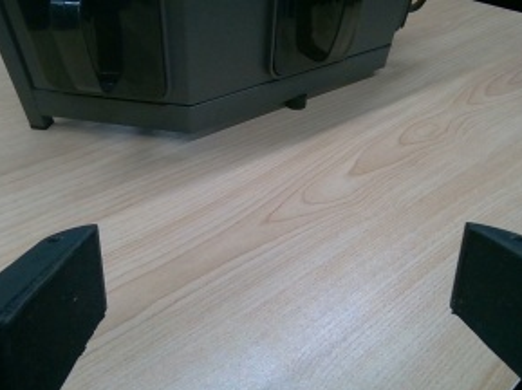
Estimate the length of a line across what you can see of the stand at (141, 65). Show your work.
Physical size ≈ 28.9 cm
Endpoints: (6, 65), (383, 65)
Apparent size = 383 - 6 = 377 px
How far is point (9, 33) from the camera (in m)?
0.220
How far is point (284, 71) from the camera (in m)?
0.264
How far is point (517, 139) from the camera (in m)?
0.274
